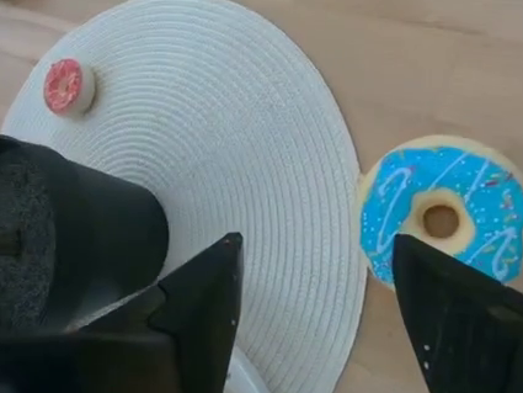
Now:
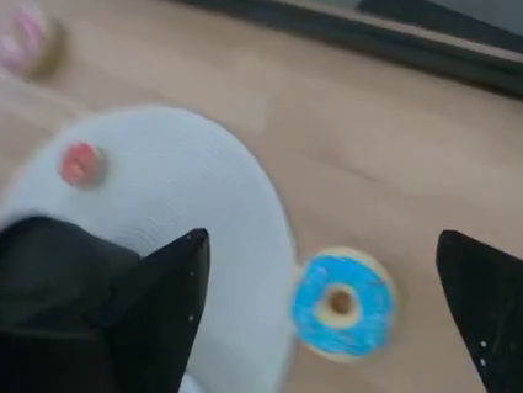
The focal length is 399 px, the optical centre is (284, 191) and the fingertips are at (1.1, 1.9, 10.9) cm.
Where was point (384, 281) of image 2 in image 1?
[511, 174]
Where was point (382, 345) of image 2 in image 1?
[518, 273]
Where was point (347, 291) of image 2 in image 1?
[449, 200]
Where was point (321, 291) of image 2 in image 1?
[406, 204]
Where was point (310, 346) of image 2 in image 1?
[394, 287]
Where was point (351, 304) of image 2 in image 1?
[458, 220]
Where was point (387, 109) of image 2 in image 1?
out of view
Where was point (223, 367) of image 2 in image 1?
[277, 330]
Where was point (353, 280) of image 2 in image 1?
[457, 181]
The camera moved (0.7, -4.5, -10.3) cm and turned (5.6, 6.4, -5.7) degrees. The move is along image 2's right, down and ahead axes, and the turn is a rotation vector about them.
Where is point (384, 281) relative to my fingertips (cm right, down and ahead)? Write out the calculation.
Same point in image 1: (511, 174)
Lens distortion: small
Without the rotation = (511, 174) rotated by (-5.6, -6.4, 5.7) degrees = (455, 232)
Disparity in x = 455 − 384 = 71 px
Pixels from centre = 455 − 284 = 171 px
Depth = (focal length × move right − pixels from centre × move ahead) ÷ disparity = (399 × 0.7 − 171 × (-10.3)) ÷ 71 = (279.3 − (-1761.3)) ÷ 71 = 2040.6 ÷ 71 = 28.7 cm
Right of the camera = (x − centre x) × depth ÷ focal length = (384 − 284) × 28.7 ÷ 399 = 7.2 cm
Down from the camera = (y − centre y) × depth ÷ focal length = (281 − 191) × 28.7 ÷ 399 = 6.5 cm
Offset = (right, down, depth) − fingertips = (7.2, 6.5, 28.7) − (1.1, 1.9, 10.9) = (6.1, 4.6, 17.8) cm
Between the fingers? no
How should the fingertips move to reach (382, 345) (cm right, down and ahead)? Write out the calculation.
Same point in image 1: (518, 273)
Lens distortion: small
Without the rotation = (518, 273) rotated by (-5.6, -6.4, 5.7) degrees = (456, 329)
Disparity in x = 456 − 382 = 74 px
Pixels from centre = 456 − 284 = 172 px
Depth = (focal length × move right − pixels from centre × move ahead) ÷ disparity = (399 × 0.7 − 172 × (-10.3)) ÷ 74 = (279.3 − (-1771.6)) ÷ 74 = 2050.9 ÷ 74 = 27.7 cm
Right of the camera = (x − centre x) × depth ÷ focal length = (382 − 284) × 27.7 ÷ 399 = 6.8 cm
Down from the camera = (y − centre y) × depth ÷ focal length = (345 − 191) × 27.7 ÷ 399 = 10.7 cm
Offset = (right, down, depth) − fingertips = (6.8, 10.7, 27.7) − (1.1, 1.9, 10.9) = (5.7, 8.8, 16.8) cm
Between the fingers? no
